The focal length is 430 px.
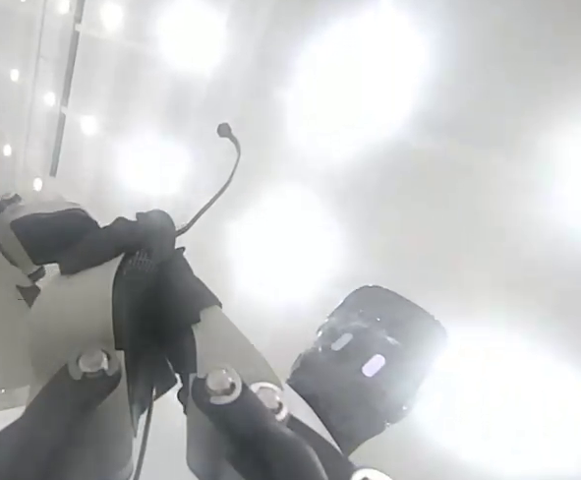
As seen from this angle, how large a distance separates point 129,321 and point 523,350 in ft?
12.567

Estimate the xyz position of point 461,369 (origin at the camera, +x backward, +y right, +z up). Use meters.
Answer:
(-3.664, 1.170, -0.976)

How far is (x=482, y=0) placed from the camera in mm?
3626

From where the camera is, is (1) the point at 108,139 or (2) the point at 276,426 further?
(1) the point at 108,139

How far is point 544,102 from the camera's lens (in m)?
3.439

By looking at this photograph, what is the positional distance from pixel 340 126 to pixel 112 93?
2.914 meters

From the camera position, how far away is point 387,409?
23.88 inches

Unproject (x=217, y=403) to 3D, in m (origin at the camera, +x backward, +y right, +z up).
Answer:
(-0.084, -0.015, -0.032)

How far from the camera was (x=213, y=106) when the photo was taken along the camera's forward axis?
15.357ft

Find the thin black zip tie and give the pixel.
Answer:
[220,197]

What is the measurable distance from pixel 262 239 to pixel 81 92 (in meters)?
3.216

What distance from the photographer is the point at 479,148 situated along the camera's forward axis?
11.747 feet

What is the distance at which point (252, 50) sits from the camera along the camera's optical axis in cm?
448.1

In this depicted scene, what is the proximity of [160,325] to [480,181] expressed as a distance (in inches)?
146.01

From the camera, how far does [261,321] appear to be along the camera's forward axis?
4.407m

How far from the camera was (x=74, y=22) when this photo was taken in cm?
526.0

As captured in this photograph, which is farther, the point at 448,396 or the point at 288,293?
the point at 288,293

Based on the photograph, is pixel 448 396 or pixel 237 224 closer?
pixel 448 396
